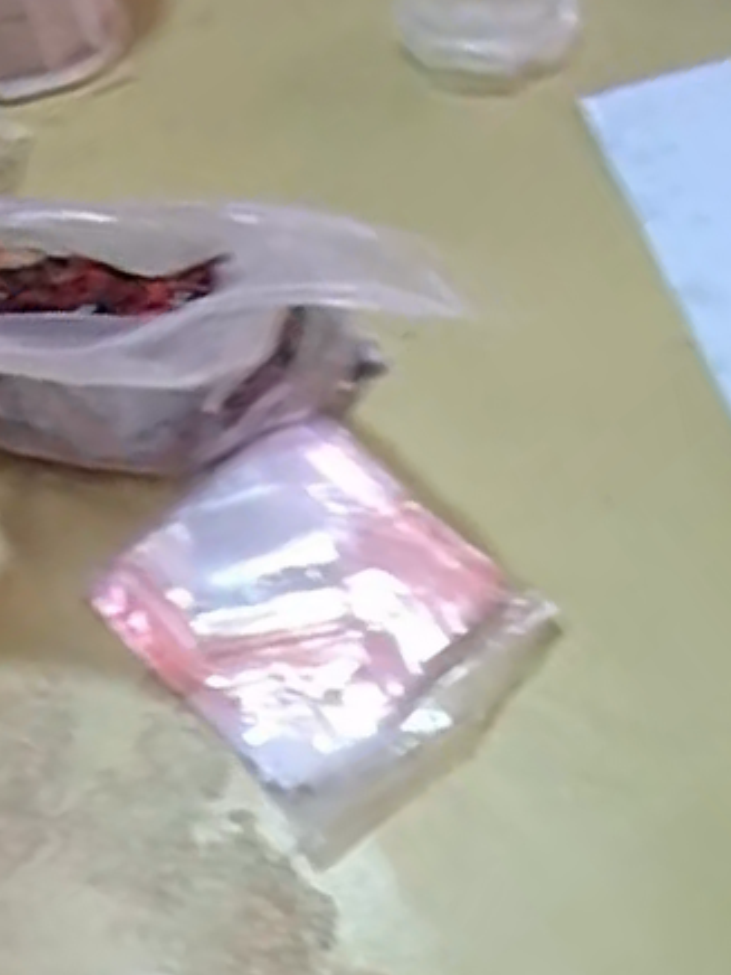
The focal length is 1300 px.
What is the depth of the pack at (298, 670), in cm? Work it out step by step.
Opposite edges: (202, 476), (454, 763)
True size ≈ 19.4 cm
Apparent size = sqrt((454 - 202)^2 + (763 - 476)^2) = 382 px
Depth = focal length * true size / apparent size = 1300 * 19.4 / 382 = 66.0 cm
